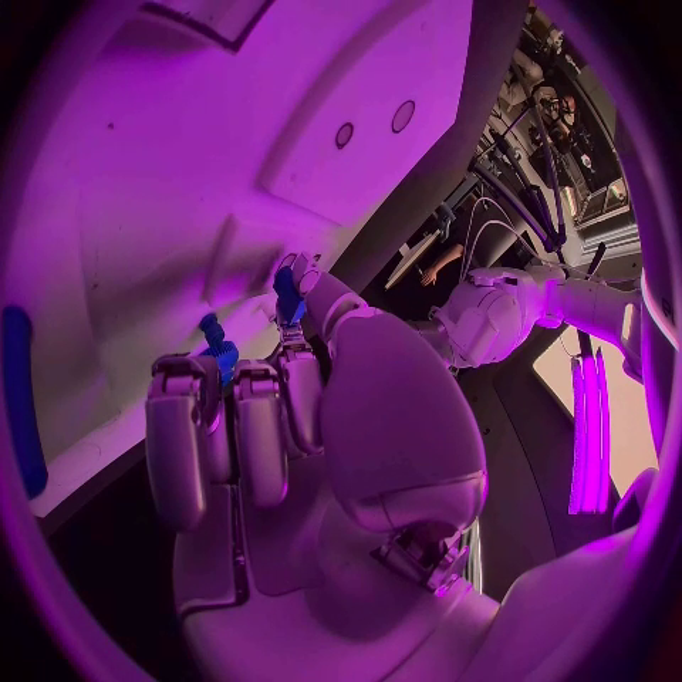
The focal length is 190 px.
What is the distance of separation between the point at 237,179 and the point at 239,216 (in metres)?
0.016

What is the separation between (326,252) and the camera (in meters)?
0.176

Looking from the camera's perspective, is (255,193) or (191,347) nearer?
(255,193)

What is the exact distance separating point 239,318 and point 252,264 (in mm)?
64

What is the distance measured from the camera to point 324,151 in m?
0.078

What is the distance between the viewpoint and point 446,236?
108.8 centimetres

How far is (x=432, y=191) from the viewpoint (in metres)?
0.310

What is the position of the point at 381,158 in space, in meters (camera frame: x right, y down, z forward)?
(0.034, -0.107, 0.114)

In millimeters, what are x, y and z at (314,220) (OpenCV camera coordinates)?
(-16, -72, 133)

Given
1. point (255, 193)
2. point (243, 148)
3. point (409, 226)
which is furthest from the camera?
point (409, 226)

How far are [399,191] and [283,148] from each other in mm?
199

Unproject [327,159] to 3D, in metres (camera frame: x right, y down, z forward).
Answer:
(-0.004, -0.076, 0.084)

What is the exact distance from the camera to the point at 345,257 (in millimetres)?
261

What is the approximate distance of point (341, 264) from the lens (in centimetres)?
27.0

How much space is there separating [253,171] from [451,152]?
12.56 inches

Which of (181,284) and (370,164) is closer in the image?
(181,284)

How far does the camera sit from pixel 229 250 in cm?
8.6

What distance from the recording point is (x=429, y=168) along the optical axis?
21.3 centimetres

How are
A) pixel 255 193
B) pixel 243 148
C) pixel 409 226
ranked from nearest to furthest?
pixel 243 148 < pixel 255 193 < pixel 409 226

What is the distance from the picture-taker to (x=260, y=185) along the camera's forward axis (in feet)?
0.253

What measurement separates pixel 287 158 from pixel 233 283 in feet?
0.220

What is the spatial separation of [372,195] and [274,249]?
0.102 m

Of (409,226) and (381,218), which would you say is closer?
(381,218)
